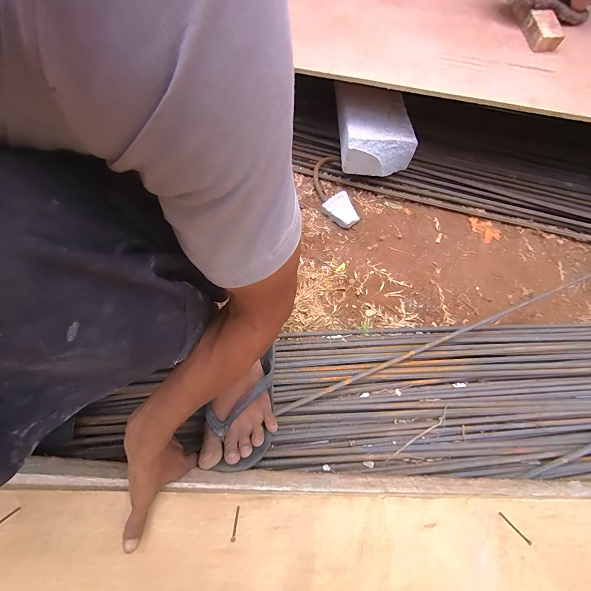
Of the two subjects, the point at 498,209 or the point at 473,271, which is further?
the point at 498,209

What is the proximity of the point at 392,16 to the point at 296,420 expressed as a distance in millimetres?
1070

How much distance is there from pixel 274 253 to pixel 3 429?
0.590 ft

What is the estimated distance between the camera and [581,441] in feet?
1.72

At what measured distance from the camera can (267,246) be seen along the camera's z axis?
0.639ft

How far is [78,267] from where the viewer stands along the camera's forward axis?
0.478ft

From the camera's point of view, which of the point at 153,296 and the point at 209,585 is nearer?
the point at 153,296

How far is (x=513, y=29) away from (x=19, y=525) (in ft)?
4.68

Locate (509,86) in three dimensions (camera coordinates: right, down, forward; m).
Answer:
(0.523, -0.509, 0.702)

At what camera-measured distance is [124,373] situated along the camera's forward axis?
0.22m

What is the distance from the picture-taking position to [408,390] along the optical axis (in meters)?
0.55

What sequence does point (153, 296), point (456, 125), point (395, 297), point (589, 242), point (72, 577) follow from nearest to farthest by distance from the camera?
1. point (153, 296)
2. point (72, 577)
3. point (395, 297)
4. point (589, 242)
5. point (456, 125)

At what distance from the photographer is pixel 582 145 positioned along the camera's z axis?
2.916ft

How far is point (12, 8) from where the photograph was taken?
8.2 centimetres

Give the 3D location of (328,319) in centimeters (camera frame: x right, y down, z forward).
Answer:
(7.4, 5.3, 64.6)

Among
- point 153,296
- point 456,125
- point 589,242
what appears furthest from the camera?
point 456,125

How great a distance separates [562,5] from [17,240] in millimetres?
1262

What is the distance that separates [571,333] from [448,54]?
2.486ft

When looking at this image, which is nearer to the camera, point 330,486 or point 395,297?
point 330,486

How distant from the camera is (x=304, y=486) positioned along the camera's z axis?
384 mm

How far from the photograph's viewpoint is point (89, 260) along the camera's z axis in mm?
149

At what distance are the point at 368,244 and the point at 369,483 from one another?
1.901 feet

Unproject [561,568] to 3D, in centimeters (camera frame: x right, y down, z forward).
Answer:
(34.6, 35.4, 37.4)
